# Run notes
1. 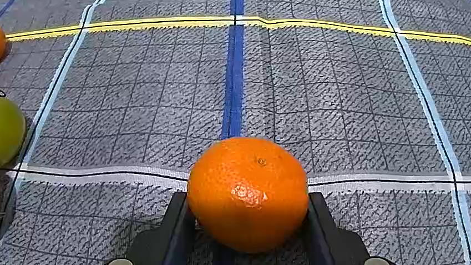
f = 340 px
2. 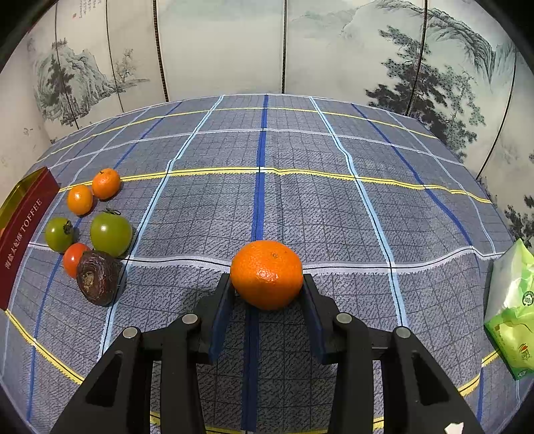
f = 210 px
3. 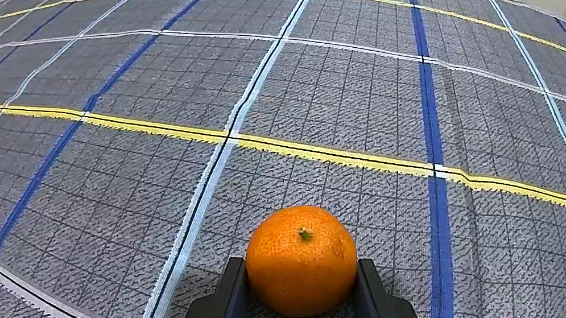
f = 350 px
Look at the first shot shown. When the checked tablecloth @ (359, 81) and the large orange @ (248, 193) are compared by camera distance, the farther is the checked tablecloth.
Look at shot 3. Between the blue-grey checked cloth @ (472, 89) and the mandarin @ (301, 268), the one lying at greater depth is the blue-grey checked cloth.
